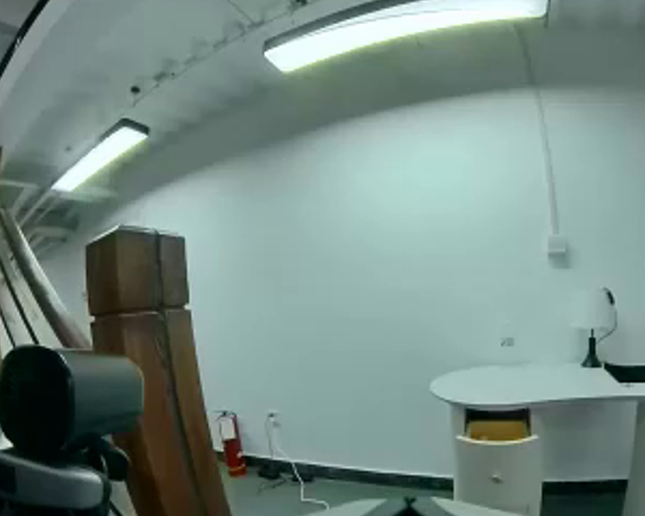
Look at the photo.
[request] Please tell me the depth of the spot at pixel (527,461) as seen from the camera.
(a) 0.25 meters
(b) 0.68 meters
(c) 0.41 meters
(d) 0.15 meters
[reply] (b) 0.68 meters
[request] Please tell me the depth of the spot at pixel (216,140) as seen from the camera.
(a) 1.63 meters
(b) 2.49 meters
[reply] (b) 2.49 meters
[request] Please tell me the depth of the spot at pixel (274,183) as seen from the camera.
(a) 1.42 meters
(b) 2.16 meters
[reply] (b) 2.16 meters
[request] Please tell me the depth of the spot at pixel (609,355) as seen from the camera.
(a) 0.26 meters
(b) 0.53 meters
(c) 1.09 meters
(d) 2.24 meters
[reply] (c) 1.09 meters
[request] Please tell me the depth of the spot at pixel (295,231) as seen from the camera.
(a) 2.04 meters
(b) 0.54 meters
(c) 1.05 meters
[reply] (a) 2.04 meters
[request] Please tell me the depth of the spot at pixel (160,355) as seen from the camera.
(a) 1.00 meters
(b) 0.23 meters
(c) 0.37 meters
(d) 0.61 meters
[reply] (d) 0.61 meters
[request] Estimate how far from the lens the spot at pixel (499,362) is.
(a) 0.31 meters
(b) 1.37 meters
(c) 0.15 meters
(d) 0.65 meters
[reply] (b) 1.37 meters
